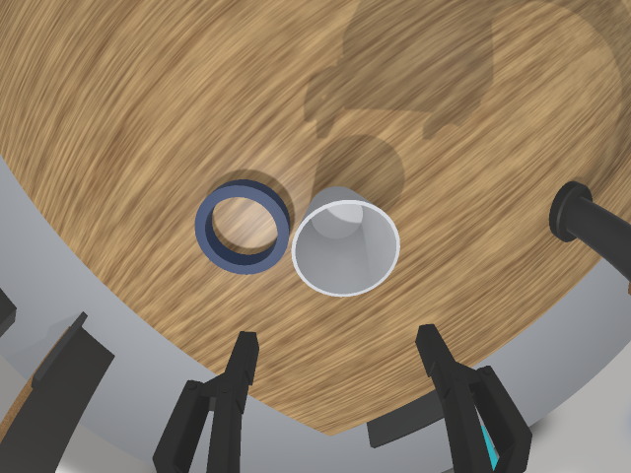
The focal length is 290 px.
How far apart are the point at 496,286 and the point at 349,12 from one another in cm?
39.3

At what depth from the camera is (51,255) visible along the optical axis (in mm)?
1226

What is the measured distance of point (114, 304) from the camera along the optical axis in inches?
54.09

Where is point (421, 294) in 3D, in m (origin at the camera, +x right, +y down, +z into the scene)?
(0.139, 0.075, 0.351)

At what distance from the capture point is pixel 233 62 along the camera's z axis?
0.231m

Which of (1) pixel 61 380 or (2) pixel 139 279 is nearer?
(2) pixel 139 279

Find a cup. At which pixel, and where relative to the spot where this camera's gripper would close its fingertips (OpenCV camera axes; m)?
(344, 243), offset (0.019, -0.044, 0.164)

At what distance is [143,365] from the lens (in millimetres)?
1605

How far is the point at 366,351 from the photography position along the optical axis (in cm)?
39.3

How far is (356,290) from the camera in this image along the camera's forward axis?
0.242 metres

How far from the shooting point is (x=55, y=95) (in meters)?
0.219

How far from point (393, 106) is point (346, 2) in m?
0.117

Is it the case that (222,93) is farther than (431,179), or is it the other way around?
(431,179)

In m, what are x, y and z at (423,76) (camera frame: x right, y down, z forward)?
(0.108, -0.160, 0.239)

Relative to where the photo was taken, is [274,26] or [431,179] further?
[431,179]

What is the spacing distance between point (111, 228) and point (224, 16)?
0.919 ft

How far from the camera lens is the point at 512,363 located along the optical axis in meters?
1.731

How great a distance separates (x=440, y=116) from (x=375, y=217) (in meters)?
0.129
